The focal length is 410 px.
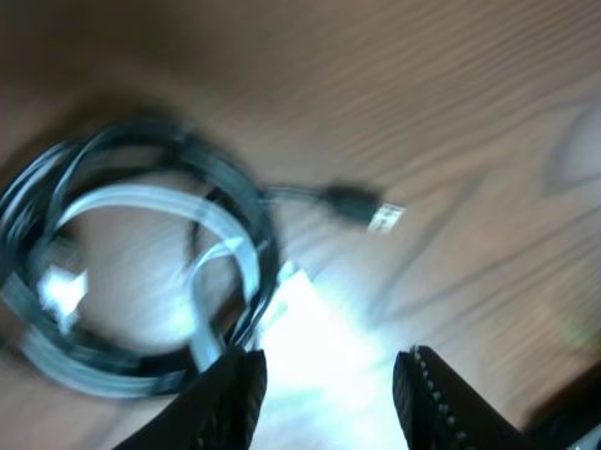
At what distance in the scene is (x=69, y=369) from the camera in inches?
7.73

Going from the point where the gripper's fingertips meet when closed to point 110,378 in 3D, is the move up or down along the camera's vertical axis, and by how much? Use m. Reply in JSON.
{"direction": "down", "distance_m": 0.040}

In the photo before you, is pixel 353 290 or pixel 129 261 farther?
pixel 353 290

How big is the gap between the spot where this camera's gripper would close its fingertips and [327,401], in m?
0.160

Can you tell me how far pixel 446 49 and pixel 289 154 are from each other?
100 millimetres

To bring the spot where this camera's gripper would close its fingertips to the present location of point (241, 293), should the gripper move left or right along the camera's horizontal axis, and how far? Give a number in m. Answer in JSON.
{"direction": "left", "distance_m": 0.036}

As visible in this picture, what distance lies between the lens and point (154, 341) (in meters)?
0.204

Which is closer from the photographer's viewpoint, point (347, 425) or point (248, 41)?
point (248, 41)

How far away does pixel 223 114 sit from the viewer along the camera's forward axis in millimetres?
188

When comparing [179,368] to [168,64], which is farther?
[179,368]

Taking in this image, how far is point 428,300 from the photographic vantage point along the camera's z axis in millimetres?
241

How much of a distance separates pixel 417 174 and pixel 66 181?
0.168 metres

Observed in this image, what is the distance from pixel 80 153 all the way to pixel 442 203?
181 millimetres

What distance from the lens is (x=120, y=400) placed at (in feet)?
0.676

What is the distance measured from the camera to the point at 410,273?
0.233 m

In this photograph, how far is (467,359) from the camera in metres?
0.260

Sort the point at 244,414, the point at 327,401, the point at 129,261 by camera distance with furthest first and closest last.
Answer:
1. the point at 327,401
2. the point at 129,261
3. the point at 244,414

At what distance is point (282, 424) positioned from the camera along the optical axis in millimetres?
234

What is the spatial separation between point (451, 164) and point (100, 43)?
0.586ft

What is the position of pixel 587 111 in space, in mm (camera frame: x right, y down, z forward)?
(180, -71, 240)

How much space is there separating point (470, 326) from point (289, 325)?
120 millimetres

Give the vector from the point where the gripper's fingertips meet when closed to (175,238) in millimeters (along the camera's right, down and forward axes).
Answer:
(-64, -28, 100)

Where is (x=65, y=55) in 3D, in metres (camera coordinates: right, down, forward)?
(-0.093, -0.067, 0.168)

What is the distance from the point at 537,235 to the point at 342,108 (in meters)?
0.157

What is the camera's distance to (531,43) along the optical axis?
0.720 feet

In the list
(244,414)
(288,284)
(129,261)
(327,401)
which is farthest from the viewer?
(327,401)

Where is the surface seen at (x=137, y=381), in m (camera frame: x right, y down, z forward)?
(-0.079, 0.077, 0.204)
